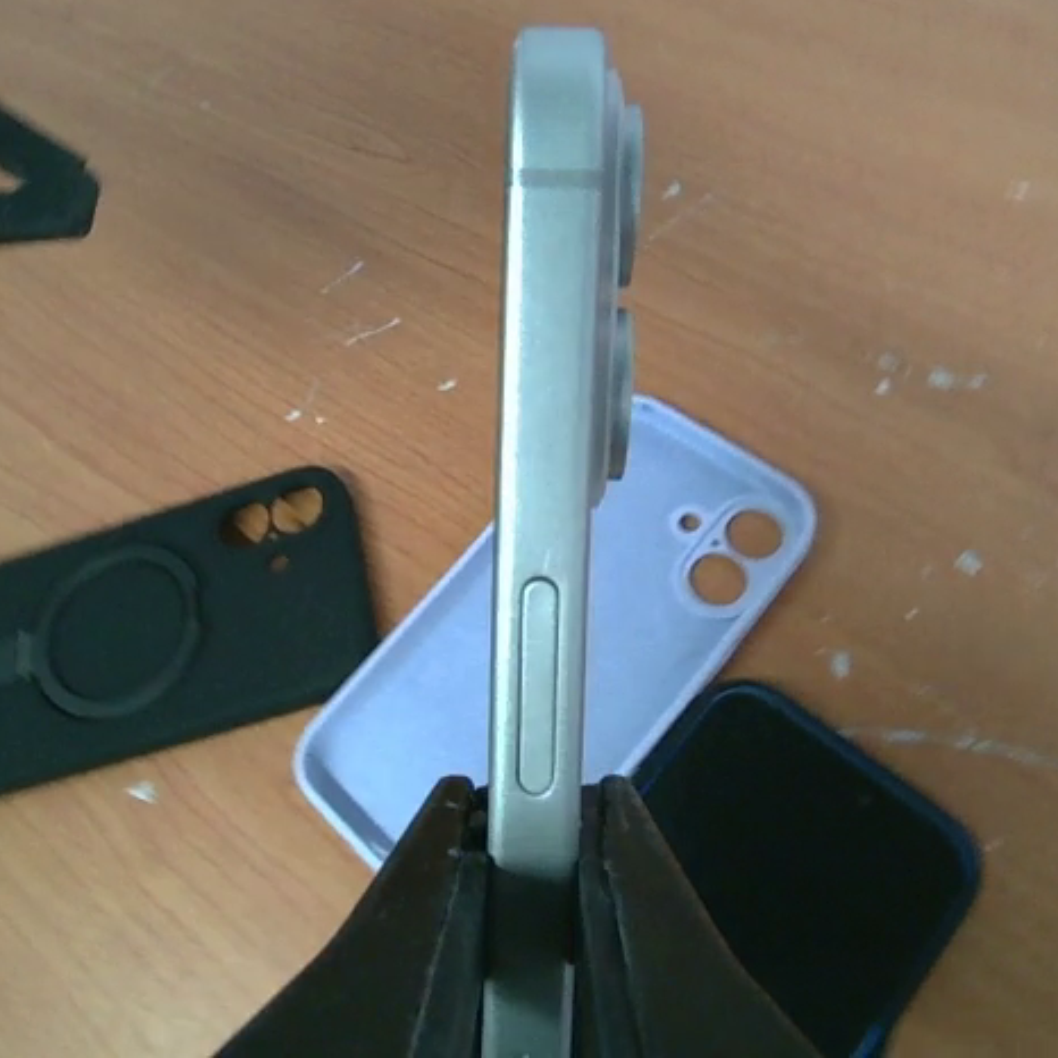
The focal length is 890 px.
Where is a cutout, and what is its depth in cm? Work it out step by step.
Pixel: (757, 534)
Edge pixels: (735, 515), (774, 553)
Span in the image = √((774 − 735)² + (553 − 515)²) = 54 px
Real span ≈ 1.6 cm
Distance from the camera = focal length × real span ÷ span in the image = 890 × 1.6 ÷ 54 = 26.4 cm
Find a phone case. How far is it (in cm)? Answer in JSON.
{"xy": [216, 614], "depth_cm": 26.3}
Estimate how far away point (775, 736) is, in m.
0.22
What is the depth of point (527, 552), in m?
0.07
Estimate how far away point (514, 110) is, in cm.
7.0
